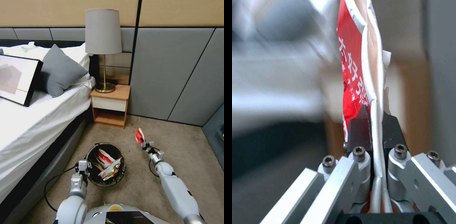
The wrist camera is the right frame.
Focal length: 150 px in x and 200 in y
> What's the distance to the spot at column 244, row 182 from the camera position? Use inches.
22.1 inches
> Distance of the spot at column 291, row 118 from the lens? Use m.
0.641 meters
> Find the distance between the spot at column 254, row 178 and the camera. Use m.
0.584 meters
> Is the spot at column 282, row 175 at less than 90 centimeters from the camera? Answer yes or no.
yes
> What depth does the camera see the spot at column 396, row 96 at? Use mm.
458 millimeters
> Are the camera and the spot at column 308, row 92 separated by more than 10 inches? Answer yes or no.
yes
